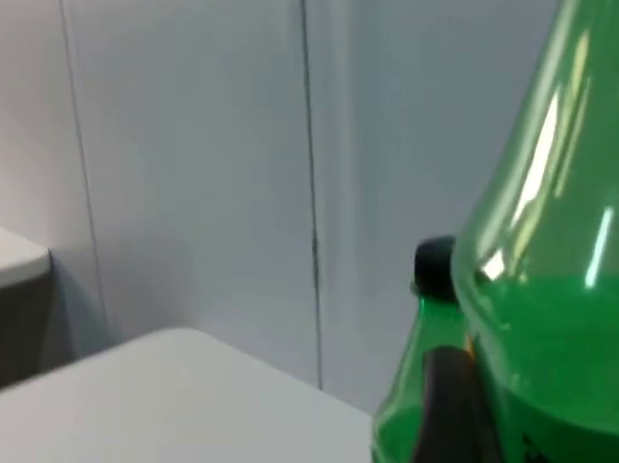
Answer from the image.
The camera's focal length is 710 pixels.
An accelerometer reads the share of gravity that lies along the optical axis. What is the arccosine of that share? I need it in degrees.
Approx. 71 deg
